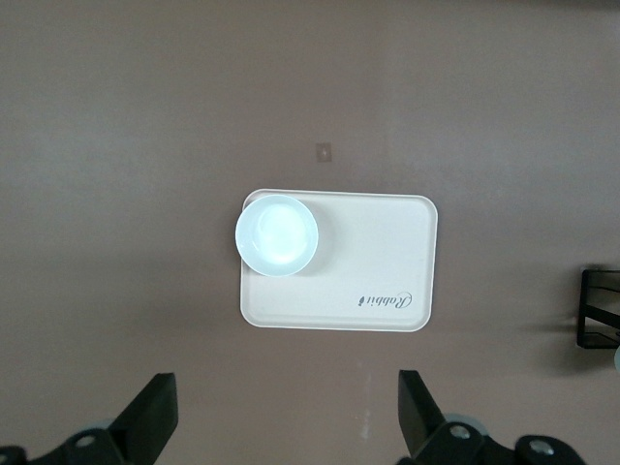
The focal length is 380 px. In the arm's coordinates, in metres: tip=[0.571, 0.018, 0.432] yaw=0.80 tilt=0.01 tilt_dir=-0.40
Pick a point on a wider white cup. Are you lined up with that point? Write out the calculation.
Wider white cup: at (276, 232)
Where the gripper would land: (305, 250)
Error right in the picture ≈ -0.043 m
Error up in the picture ≈ 0.027 m
Picture right, in the arm's axes = (cos(yaw), sin(yaw)) = (cos(0.80), sin(0.80)) = (0.697, 0.717)
Picture up, in the arm's axes = (-sin(yaw), cos(yaw)) = (-0.717, 0.697)
Move = error right × picture right + error up × picture up = -0.043 × (0.697, 0.717) + 0.027 × (-0.717, 0.697) = (-0.049, -0.012) m
New position = tip + move = (0.571, 0.018) + (-0.049, -0.012) = (0.522, 0.006) m
Length of the move = √((-0.049)² + (-0.012)²) = 0.050 m
Lined up (within 0.02 m)? 0.050 ≥ 0.02, so no
